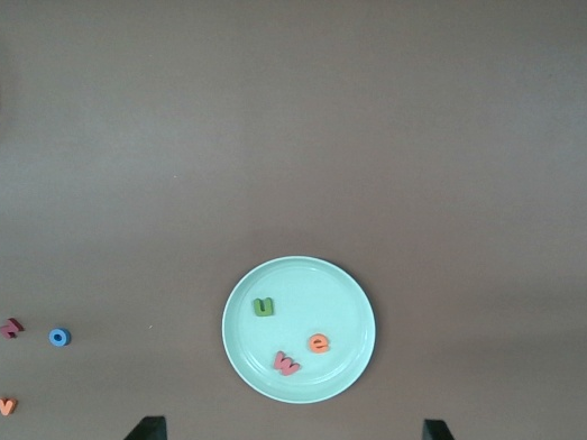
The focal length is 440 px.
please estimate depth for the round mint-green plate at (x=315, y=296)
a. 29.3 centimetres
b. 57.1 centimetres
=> b
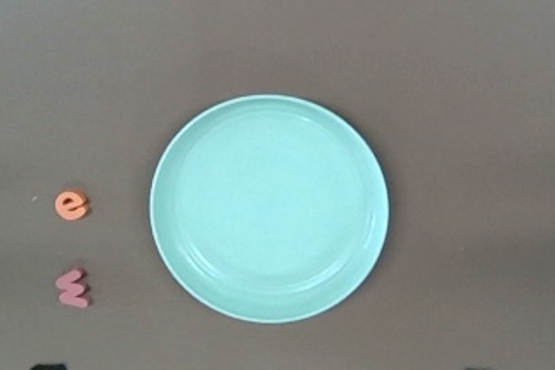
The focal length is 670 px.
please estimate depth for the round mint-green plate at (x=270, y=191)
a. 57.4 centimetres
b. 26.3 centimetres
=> a
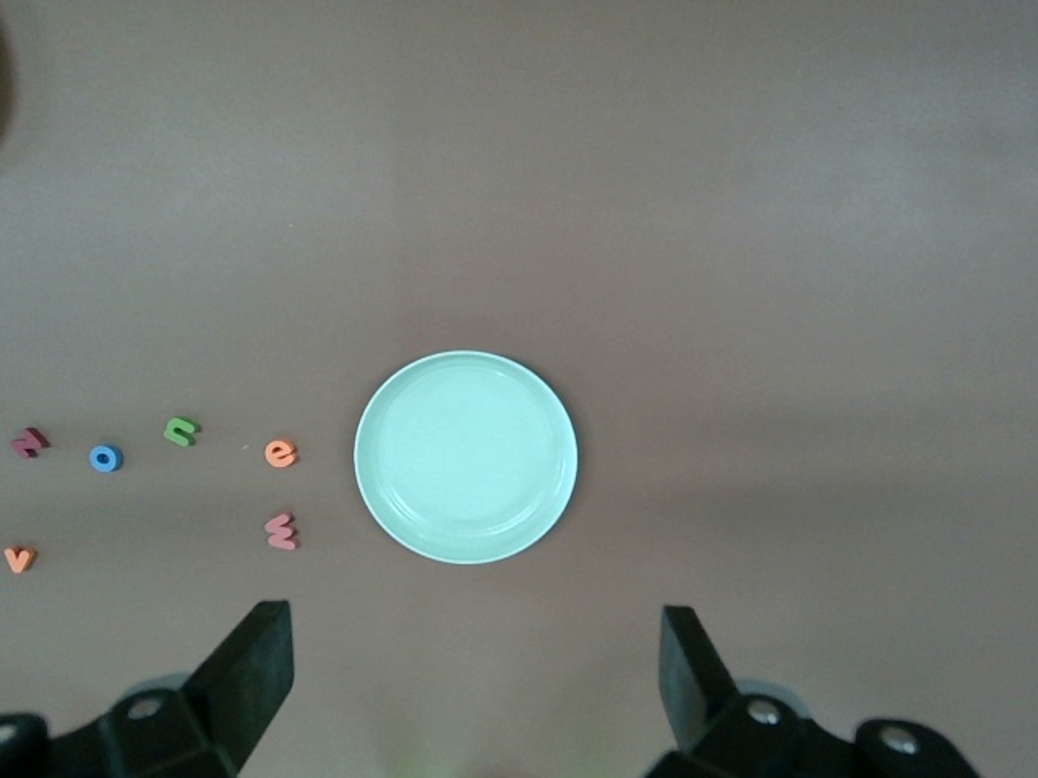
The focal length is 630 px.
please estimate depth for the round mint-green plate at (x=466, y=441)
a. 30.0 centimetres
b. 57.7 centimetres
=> b
